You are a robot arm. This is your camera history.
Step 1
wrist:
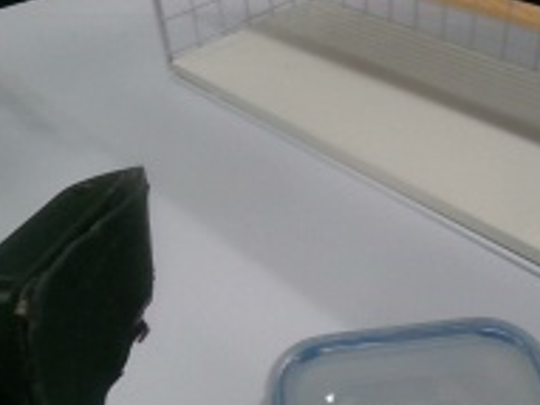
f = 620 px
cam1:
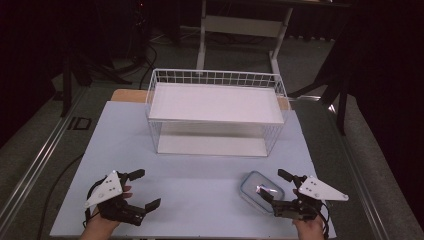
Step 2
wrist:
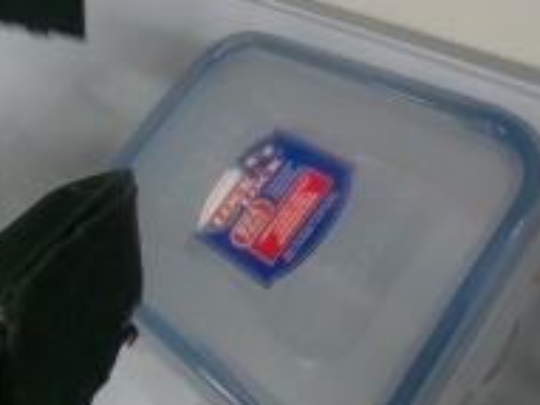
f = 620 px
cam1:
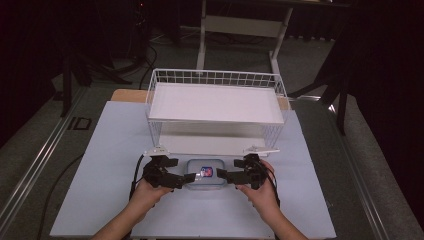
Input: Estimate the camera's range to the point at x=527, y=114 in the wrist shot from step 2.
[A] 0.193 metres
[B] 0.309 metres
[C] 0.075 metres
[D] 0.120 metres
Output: A
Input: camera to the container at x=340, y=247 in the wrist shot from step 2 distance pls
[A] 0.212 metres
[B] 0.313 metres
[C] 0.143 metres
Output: C
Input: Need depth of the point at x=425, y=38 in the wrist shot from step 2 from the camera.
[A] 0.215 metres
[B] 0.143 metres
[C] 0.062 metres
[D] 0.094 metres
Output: A
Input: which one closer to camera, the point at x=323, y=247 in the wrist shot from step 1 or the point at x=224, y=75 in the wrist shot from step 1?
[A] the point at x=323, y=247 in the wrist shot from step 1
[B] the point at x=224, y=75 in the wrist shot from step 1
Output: A
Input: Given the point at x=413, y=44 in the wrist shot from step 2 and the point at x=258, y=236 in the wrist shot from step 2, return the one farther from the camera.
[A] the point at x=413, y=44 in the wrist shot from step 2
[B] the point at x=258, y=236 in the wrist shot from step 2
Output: A
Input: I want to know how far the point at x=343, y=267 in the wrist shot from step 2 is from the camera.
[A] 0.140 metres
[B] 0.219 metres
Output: A
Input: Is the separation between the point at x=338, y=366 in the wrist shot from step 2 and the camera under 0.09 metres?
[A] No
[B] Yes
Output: A
